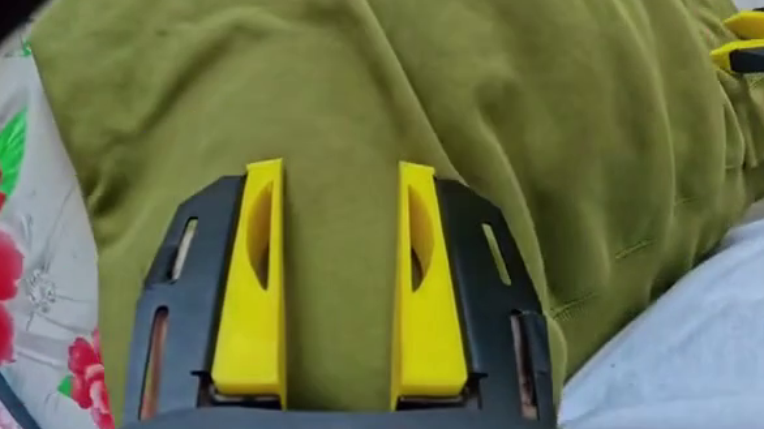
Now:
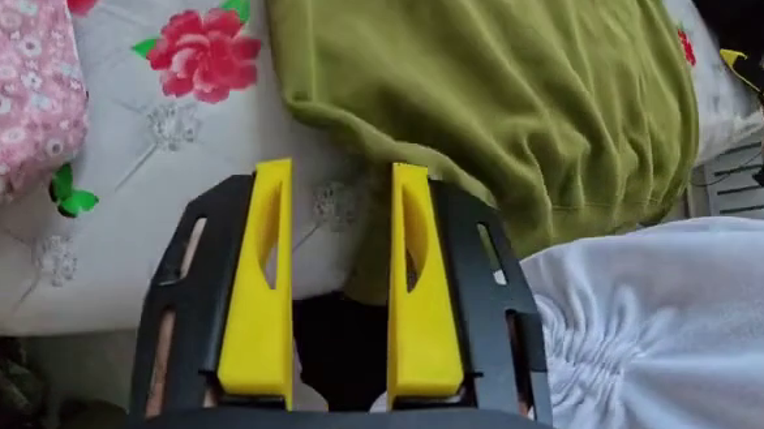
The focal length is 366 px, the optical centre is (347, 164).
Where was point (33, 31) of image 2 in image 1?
out of view
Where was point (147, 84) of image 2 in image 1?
[89, 424]
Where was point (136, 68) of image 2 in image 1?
[73, 411]
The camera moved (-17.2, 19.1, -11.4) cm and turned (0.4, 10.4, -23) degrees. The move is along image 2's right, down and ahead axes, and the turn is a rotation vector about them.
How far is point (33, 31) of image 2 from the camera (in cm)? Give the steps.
In image 1: out of view, so can't triangulate
Depth ≈ 20.3 cm
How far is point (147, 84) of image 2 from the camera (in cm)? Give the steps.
In image 1: (89, 424)
Lens distortion: too large to triangulate
Depth ≈ 29.2 cm
